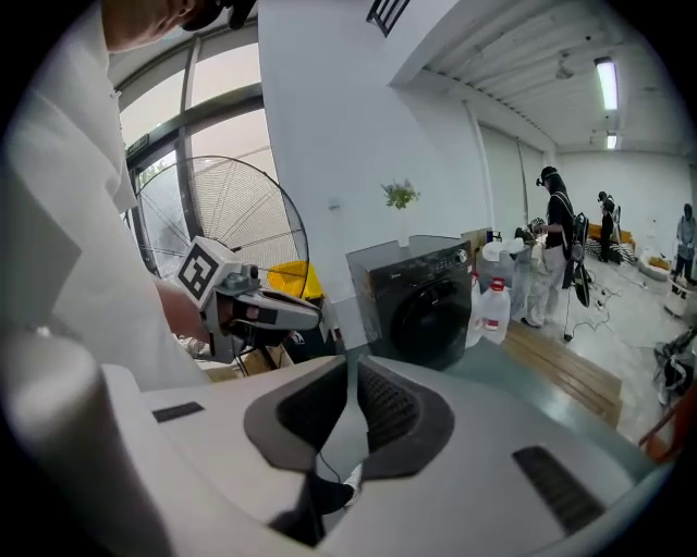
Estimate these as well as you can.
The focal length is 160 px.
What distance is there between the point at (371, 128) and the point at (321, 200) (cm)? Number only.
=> 77
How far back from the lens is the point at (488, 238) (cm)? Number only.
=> 160
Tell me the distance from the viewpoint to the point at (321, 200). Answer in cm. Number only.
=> 118
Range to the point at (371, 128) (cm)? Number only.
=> 110
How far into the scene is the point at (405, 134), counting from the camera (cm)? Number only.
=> 117
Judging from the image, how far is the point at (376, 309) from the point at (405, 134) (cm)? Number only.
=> 155
